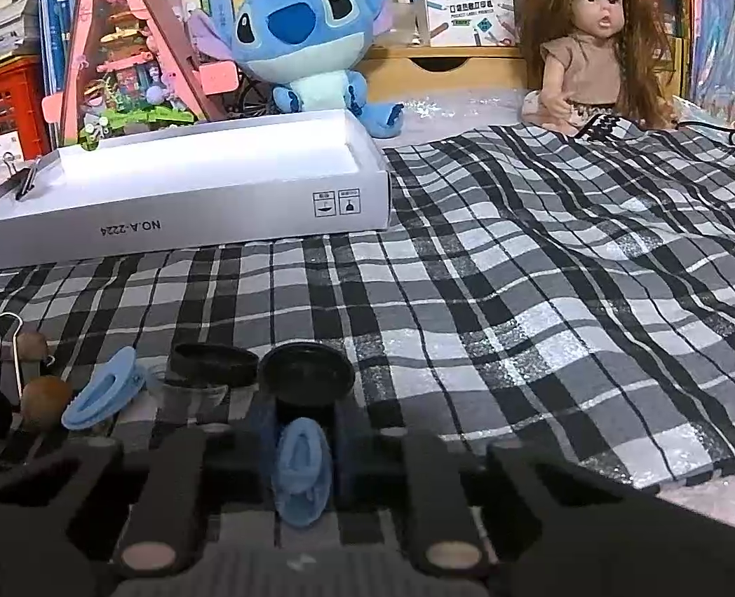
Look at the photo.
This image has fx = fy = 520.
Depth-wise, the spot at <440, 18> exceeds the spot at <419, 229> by 26.9 cm.
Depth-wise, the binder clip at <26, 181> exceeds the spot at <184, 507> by 30.9 cm.
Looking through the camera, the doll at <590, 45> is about 50.1 cm away.
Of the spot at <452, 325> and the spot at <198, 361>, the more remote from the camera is the spot at <452, 325>.
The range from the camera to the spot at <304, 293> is 24.1 cm.
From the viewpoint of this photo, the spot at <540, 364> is 19.3 cm away.
